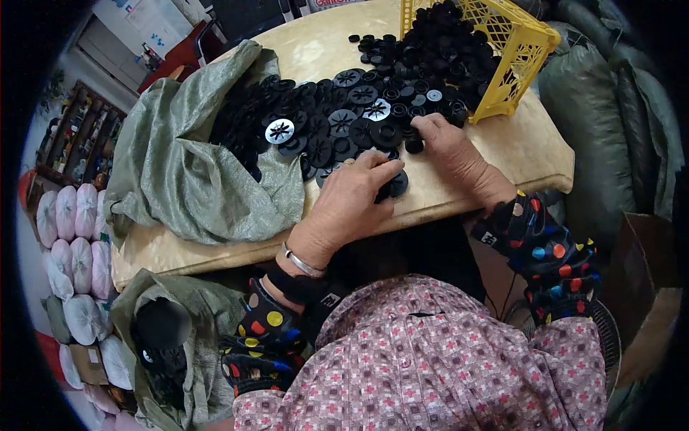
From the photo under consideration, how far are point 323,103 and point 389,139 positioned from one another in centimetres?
13.9

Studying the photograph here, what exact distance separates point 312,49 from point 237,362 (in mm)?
646

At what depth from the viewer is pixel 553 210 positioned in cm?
69.4

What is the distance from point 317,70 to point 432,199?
14.93 inches

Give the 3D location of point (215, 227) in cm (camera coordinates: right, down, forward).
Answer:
(-23.6, 0.9, 31.9)

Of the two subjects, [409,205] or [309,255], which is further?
[409,205]

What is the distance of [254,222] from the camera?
1.091ft

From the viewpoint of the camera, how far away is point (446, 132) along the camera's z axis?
254 mm

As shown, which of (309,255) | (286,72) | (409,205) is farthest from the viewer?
(286,72)

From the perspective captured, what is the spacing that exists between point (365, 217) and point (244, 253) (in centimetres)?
24.5

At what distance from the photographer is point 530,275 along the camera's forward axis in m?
0.22

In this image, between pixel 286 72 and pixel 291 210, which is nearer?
pixel 291 210

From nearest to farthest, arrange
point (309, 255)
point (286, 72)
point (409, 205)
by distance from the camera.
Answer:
point (309, 255) → point (409, 205) → point (286, 72)

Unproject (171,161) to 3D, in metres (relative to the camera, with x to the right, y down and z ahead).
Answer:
(-0.453, -0.147, 0.387)

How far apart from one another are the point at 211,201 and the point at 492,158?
0.51 metres

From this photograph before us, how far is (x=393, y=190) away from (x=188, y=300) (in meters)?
0.39

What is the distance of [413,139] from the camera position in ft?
1.05

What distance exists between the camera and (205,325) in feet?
0.93

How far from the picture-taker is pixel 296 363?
22.2 centimetres

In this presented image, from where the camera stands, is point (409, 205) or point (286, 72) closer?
point (409, 205)

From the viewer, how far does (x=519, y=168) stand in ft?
0.99

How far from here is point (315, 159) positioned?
0.34 m

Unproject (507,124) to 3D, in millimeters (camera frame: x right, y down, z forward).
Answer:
(292, -187, 320)
